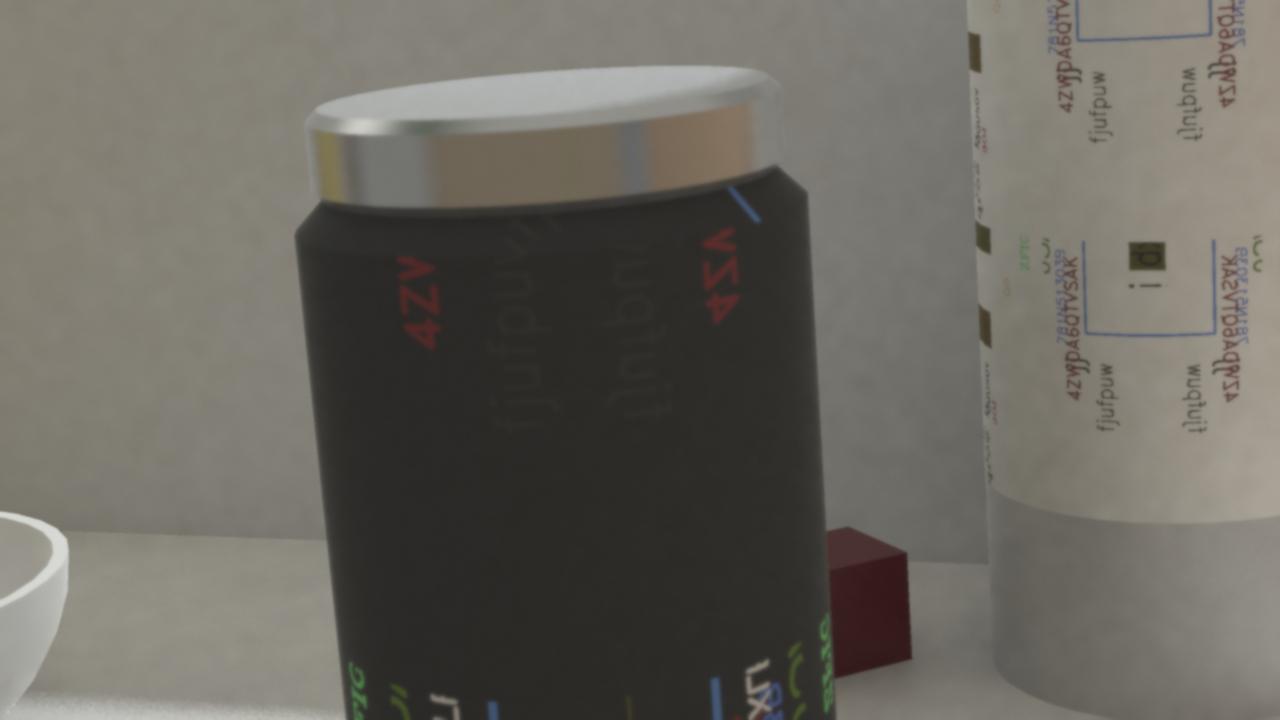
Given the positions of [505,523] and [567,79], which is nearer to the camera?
[505,523]

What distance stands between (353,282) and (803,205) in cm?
7.4

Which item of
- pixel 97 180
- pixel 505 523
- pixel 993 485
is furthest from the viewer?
pixel 97 180

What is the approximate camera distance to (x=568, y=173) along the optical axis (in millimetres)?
325

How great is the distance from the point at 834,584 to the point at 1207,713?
0.08 m

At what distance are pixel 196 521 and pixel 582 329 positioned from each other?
29.0 centimetres

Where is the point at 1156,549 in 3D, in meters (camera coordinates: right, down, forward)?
(0.097, 0.036, 0.412)

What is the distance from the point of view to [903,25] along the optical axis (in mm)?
497

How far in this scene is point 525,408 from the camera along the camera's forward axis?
329 mm

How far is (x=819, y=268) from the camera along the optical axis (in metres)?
0.52

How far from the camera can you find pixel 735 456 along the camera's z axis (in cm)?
34.0

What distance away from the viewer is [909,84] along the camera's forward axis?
500 mm

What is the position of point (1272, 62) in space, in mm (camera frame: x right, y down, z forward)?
(113, -53, 391)

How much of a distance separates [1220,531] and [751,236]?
127mm

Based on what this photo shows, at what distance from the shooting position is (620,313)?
0.33 meters

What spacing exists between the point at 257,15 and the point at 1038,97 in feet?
0.74

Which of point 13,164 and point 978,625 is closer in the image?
point 978,625

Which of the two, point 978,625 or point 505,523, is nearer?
point 505,523

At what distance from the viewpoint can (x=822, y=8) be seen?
0.50m

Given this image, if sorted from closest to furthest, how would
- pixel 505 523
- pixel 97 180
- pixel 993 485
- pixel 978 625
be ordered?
1. pixel 505 523
2. pixel 993 485
3. pixel 978 625
4. pixel 97 180

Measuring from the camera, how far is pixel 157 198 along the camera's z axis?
0.57m

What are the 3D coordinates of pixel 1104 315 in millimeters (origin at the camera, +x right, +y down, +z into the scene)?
(86, -8, 405)

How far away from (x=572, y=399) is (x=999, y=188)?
127 millimetres
